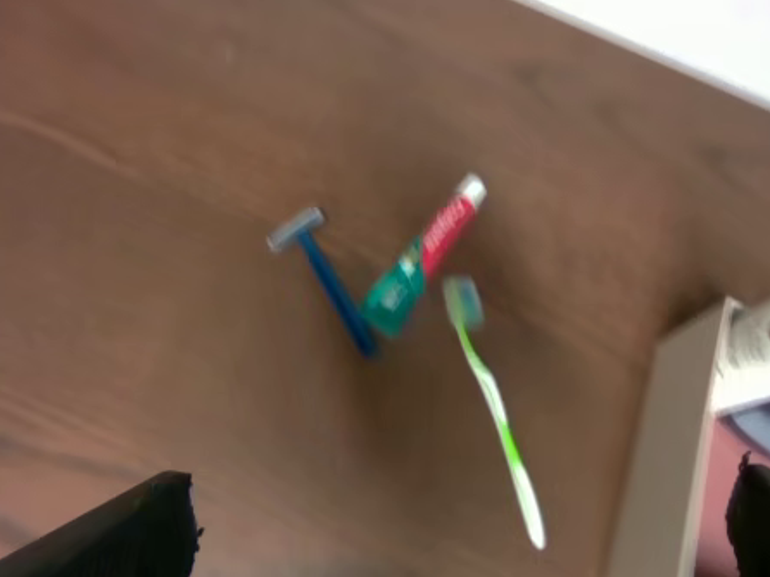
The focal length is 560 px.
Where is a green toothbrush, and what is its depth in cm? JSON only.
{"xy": [460, 291], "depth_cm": 41.7}
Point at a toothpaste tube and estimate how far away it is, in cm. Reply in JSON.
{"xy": [396, 294], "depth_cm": 40.6}
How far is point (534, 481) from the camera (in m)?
0.383
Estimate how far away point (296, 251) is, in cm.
41.6
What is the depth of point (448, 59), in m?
0.521
